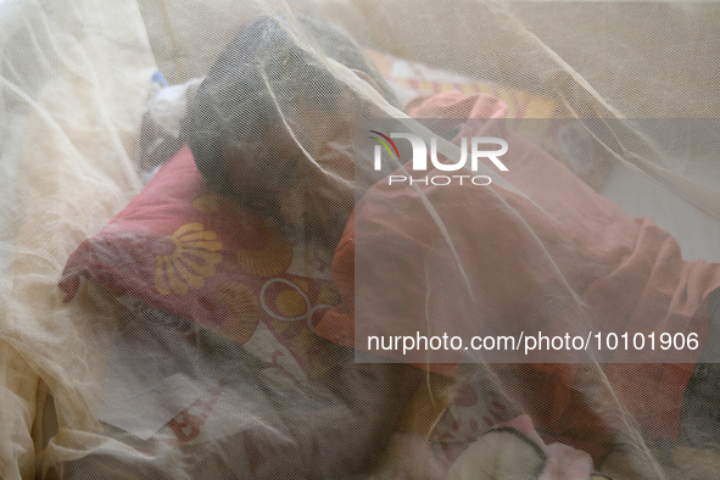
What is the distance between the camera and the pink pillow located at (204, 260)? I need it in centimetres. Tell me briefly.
The pink pillow located at (204, 260) has a depth from the camera of 67.9 centimetres.
